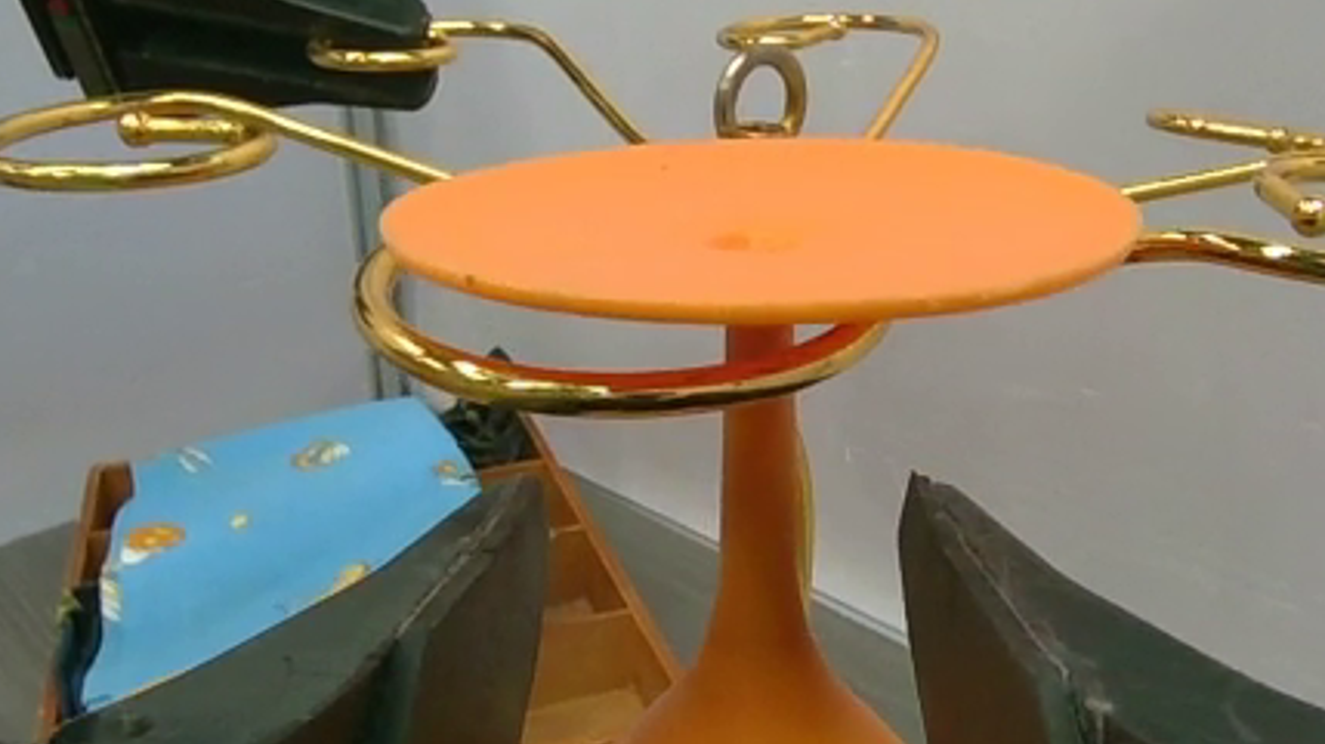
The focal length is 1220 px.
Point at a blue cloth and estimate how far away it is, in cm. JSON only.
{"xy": [248, 526], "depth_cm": 60.0}
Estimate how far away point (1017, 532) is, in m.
0.599
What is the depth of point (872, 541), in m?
0.667
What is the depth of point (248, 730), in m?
0.072
